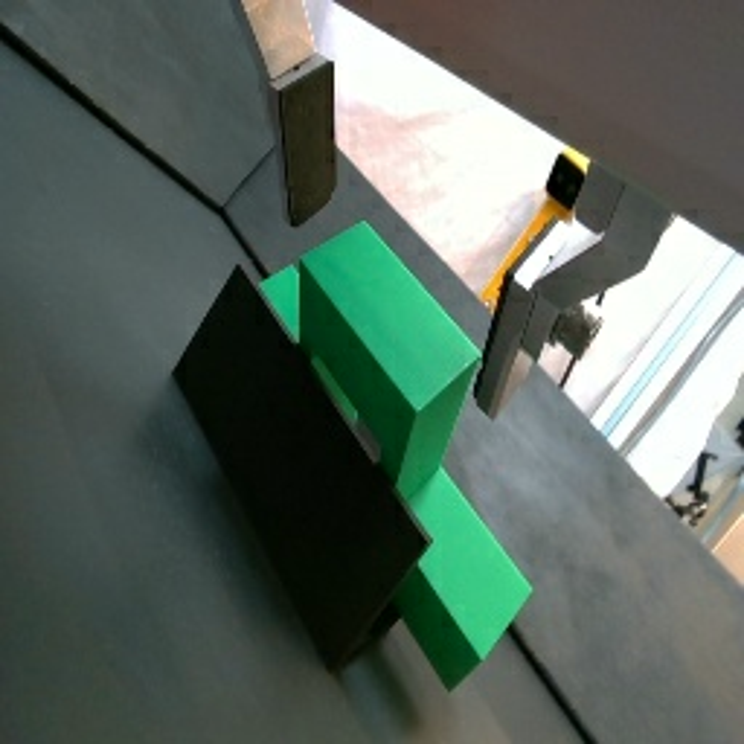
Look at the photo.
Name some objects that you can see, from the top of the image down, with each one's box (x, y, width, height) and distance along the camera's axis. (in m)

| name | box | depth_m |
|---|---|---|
| yellow tool | [480, 148, 110, 163] | 0.524 |
| green block | [299, 224, 181, 273] | 0.146 |
| green block | [259, 264, 40, 79] | 0.229 |
| black rectangular board | [174, 267, 253, 401] | 0.163 |
| green block | [395, 471, 137, 218] | 0.167 |

